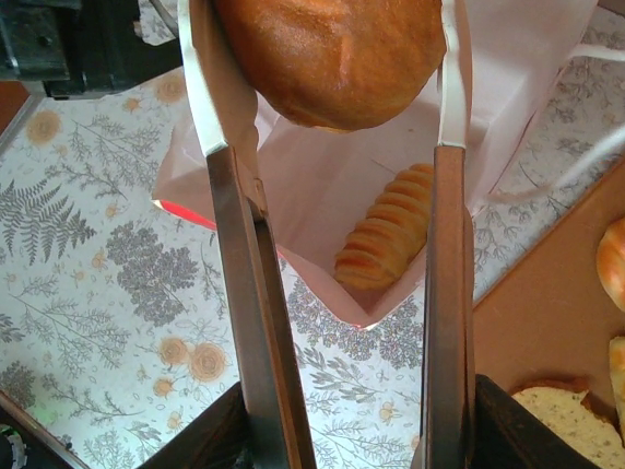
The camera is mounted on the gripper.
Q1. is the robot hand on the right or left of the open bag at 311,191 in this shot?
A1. Right.

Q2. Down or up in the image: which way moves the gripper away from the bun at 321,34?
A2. Down.

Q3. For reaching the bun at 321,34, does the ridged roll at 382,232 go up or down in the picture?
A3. Up.

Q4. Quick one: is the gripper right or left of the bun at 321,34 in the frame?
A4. Right.

